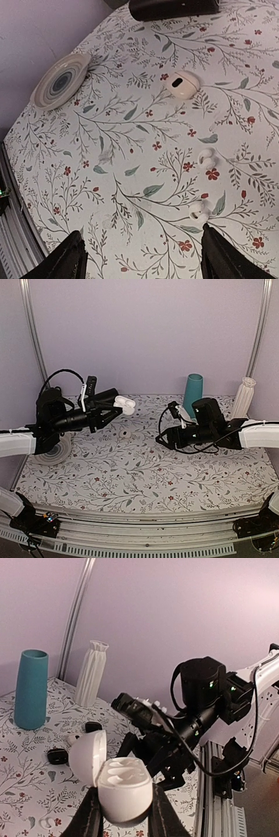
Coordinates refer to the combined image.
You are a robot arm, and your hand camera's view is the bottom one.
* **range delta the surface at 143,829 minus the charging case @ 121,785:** 0.286 meters
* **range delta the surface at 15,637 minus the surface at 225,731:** -0.239 meters
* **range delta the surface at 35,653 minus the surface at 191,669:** 0.184 meters
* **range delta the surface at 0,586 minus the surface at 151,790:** 0.312 meters
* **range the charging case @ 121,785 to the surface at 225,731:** 0.803 meters
